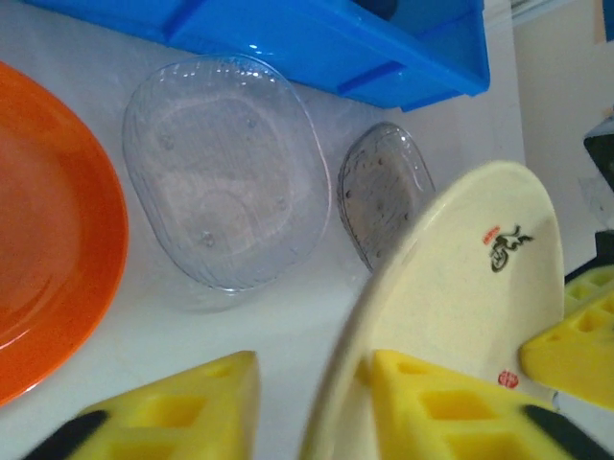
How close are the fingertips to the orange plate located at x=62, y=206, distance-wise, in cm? Right now, the orange plate located at x=62, y=206 is 15.0cm from the gripper tips.
